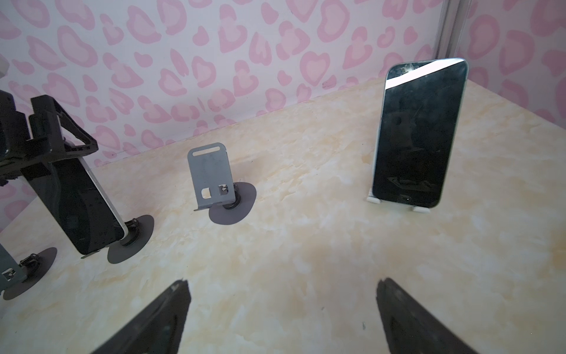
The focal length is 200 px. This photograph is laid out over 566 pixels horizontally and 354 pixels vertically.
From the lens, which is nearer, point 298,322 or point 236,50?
point 298,322

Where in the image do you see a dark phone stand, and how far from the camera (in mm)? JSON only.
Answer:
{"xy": [131, 242], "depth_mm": 339}

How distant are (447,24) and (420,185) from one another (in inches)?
16.49

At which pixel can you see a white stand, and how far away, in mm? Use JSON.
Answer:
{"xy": [419, 209], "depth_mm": 232}

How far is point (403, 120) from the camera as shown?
22.1 cm

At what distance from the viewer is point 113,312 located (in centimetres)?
26.5

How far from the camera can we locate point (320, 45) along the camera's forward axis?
45.8 cm

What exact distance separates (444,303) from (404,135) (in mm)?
158

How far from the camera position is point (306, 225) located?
0.27 meters

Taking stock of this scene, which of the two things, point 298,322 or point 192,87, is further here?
point 192,87

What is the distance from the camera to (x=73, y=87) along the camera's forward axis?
48.2 centimetres

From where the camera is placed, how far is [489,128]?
291 millimetres

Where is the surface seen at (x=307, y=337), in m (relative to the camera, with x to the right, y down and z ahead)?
(0.025, 0.145, 0.191)

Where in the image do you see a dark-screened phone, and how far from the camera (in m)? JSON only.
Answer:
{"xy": [88, 208], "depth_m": 0.277}

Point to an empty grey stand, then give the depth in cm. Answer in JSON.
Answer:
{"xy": [211, 175], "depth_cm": 28.2}

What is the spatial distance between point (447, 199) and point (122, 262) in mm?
476

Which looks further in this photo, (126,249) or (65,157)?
(126,249)

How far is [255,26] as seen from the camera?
16.82 inches

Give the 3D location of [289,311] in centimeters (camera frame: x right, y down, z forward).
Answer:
(0.9, 13.2, 21.0)

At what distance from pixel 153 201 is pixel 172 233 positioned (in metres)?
0.12

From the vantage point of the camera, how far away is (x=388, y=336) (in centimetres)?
8.5
